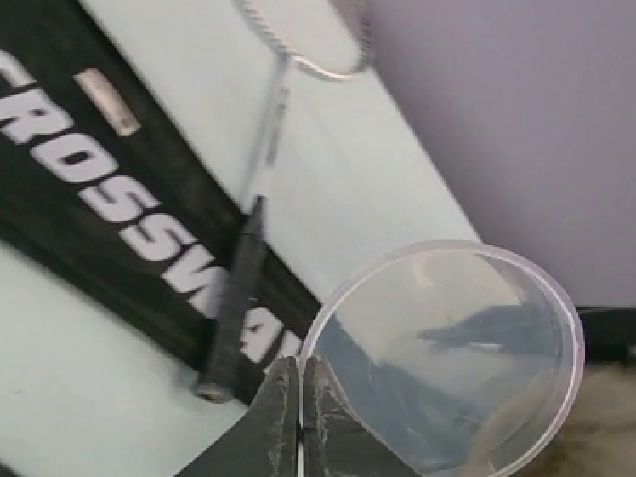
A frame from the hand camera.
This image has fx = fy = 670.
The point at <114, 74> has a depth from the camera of 57.6 cm.
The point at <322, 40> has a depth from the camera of 80.7 cm.
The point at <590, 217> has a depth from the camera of 80.7 cm.
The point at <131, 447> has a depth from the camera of 45.2 cm.
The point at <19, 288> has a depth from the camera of 45.2 cm.
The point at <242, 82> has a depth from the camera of 68.9 cm.
